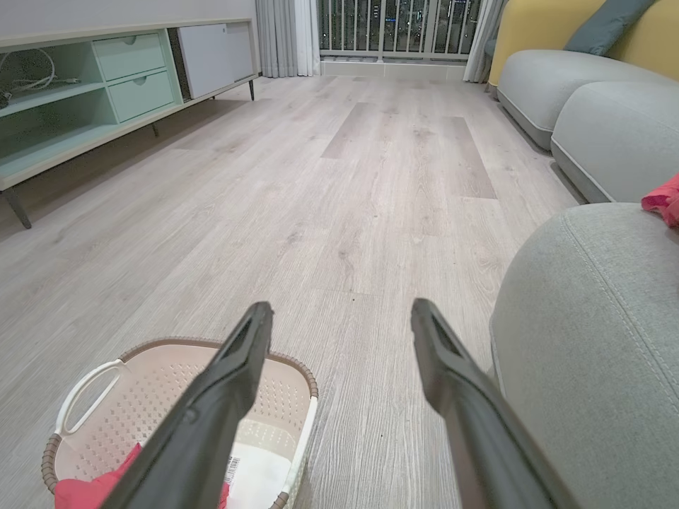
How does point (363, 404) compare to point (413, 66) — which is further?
point (413, 66)

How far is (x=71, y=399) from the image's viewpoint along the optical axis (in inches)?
16.94

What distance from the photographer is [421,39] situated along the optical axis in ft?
12.294

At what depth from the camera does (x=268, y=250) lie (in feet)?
3.342

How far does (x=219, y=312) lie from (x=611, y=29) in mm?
2691

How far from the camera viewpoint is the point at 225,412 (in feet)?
0.267

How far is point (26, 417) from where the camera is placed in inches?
23.51

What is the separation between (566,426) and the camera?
33.3 cm

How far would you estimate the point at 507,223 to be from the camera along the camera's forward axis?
3.794 feet

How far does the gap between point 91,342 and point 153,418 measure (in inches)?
12.04

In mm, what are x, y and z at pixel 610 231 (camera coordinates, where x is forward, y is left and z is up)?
(410, -318, 27)

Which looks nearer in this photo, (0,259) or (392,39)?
(0,259)

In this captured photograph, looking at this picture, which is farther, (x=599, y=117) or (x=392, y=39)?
(x=392, y=39)

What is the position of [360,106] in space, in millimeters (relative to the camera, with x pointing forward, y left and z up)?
(2604, -156, 1092)

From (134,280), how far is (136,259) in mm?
95

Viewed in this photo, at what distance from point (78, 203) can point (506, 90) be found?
2515 millimetres

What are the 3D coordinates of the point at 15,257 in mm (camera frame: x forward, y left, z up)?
(1002, 944, -9)

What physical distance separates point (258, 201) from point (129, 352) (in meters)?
0.845

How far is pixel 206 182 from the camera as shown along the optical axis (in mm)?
1431

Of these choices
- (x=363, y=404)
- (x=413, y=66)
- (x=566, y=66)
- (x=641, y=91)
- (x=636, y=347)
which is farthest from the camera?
(x=413, y=66)

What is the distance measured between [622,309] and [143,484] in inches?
15.53

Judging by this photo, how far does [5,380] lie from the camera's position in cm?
65.8

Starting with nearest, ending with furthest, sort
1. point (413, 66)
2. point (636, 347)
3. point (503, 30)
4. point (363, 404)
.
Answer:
point (636, 347), point (363, 404), point (503, 30), point (413, 66)
